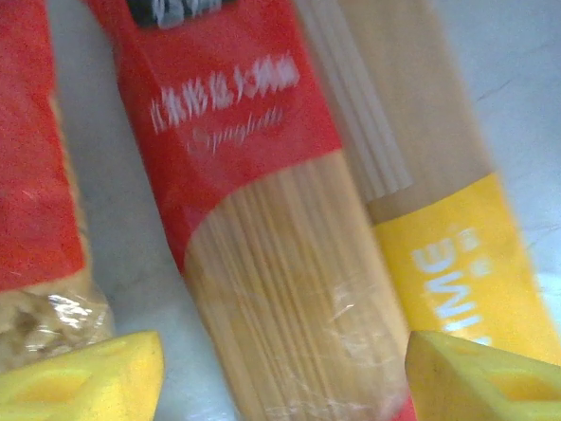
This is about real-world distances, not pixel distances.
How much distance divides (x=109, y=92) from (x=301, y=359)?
143 mm

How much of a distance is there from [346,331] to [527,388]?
79mm

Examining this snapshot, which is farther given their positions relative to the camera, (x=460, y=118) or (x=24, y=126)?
(x=460, y=118)

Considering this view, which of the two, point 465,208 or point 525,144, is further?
point 525,144

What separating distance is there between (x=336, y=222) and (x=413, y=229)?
35mm

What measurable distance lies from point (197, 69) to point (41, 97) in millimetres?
51

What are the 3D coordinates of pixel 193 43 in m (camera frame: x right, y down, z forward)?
(-0.031, -0.061, 0.134)

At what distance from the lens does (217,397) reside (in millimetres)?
170

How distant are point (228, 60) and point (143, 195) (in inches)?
2.87

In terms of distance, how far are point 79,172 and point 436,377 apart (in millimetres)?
160

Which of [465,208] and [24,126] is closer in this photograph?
[24,126]

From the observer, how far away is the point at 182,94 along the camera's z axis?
13.5 cm

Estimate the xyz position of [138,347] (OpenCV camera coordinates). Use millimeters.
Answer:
(-30, 29, 79)

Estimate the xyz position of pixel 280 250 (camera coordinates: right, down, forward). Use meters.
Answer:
(0.000, 0.015, 0.140)

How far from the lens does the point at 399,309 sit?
0.511 feet

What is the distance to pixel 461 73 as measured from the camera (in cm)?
19.7

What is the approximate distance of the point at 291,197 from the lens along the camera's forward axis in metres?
0.141

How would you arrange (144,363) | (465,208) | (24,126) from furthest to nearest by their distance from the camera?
(465,208), (24,126), (144,363)

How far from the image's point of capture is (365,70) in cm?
15.8

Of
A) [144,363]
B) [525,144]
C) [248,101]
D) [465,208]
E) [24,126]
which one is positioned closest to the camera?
[144,363]

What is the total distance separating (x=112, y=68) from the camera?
0.170 m

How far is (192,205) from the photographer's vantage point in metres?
0.143

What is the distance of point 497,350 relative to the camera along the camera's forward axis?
78 millimetres
